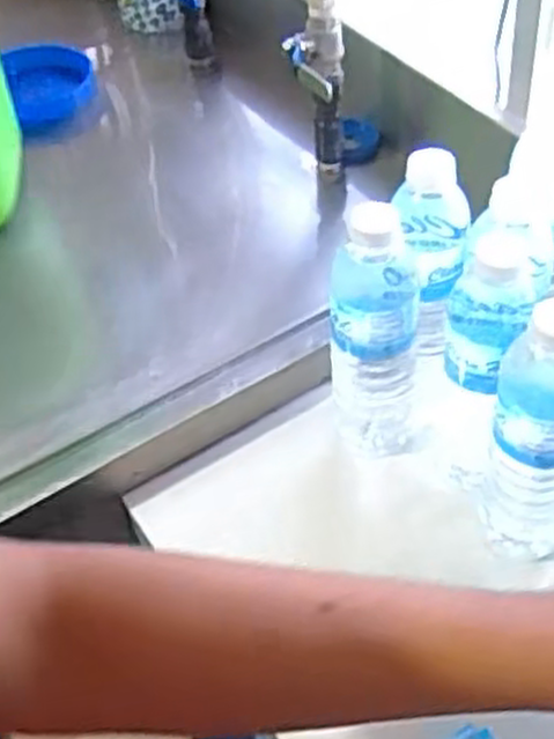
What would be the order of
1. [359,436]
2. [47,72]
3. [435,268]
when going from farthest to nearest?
1. [47,72]
2. [359,436]
3. [435,268]

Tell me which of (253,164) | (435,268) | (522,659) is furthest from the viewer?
(253,164)

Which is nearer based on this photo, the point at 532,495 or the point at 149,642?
the point at 149,642

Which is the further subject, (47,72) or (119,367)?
(47,72)

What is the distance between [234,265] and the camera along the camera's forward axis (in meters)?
0.813

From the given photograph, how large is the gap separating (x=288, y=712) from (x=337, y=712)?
1.9cm

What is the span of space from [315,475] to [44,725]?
0.357 meters

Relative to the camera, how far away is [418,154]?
601 millimetres

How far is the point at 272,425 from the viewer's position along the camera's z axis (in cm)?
72.0

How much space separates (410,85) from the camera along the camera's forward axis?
0.836 meters

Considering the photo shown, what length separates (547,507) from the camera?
626mm

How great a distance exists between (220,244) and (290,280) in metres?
0.085

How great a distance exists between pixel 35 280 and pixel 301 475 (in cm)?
31.7

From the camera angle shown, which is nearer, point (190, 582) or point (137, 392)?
point (190, 582)

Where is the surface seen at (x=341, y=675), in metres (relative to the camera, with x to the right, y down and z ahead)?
(0.025, 0.114, 0.346)

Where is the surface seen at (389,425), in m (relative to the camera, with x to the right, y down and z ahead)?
(0.086, 0.041, 0.688)

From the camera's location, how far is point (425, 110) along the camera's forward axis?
32.93 inches

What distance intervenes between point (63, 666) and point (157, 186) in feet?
2.046

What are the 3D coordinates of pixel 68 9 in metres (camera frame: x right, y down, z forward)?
(-0.259, -0.455, 1.179)

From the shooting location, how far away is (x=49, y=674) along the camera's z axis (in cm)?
35.1

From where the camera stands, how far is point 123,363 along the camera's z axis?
0.735m

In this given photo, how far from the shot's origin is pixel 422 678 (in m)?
0.340
